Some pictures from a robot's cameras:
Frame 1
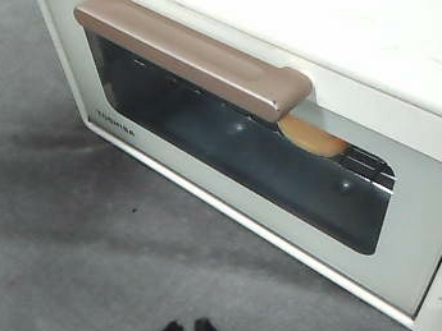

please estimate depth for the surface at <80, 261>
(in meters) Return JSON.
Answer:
{"value_m": 0.436}
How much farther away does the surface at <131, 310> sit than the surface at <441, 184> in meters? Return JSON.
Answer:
{"value_m": 0.142}
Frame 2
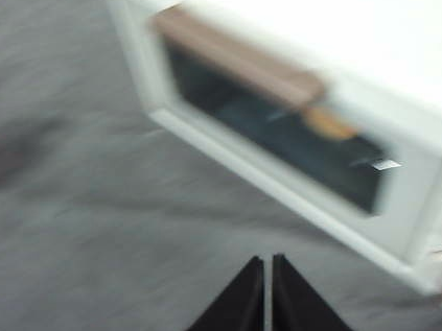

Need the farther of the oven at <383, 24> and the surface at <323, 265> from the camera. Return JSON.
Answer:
{"value": "surface at <323, 265>"}
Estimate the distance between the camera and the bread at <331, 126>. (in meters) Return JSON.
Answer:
{"value_m": 0.311}
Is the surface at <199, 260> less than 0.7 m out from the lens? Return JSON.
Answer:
{"value": true}
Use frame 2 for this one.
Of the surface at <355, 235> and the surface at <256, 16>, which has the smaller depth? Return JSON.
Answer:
{"value": "surface at <256, 16>"}
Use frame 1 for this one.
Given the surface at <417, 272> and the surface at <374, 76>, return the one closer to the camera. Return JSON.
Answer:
{"value": "surface at <374, 76>"}
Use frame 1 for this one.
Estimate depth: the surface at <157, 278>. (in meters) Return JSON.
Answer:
{"value_m": 0.423}
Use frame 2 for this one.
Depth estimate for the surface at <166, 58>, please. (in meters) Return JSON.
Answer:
{"value_m": 0.425}
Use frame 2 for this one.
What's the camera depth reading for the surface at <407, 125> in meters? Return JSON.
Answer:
{"value_m": 0.253}
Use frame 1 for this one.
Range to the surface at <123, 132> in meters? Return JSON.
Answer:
{"value_m": 0.463}
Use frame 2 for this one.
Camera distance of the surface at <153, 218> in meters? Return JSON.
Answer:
{"value_m": 0.458}
